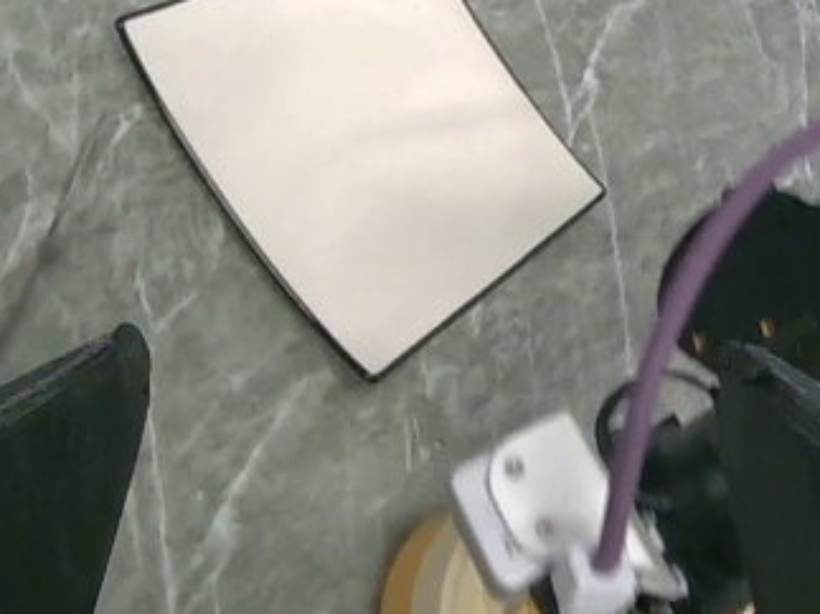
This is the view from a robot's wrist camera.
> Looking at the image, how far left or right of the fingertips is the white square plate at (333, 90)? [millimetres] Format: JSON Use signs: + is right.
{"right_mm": -72}
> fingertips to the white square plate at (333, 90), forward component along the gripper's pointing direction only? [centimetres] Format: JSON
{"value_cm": 32.5}
